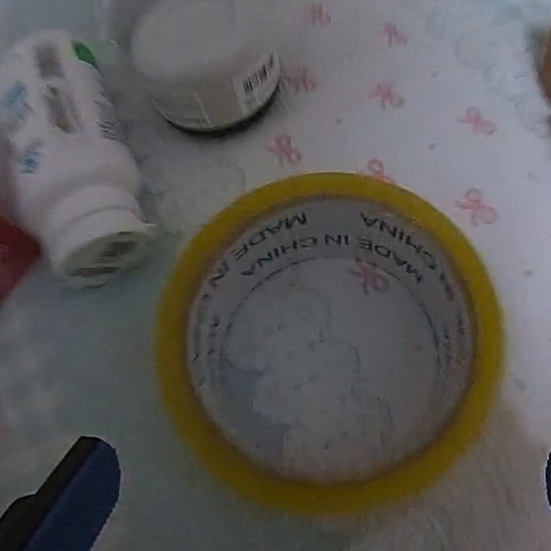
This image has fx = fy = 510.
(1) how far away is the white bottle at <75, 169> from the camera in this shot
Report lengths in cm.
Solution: 15.3 cm
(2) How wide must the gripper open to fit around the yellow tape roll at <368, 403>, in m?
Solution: 0.103 m
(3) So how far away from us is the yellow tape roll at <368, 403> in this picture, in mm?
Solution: 159 mm
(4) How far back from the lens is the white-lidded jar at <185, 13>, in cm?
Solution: 16.7 cm
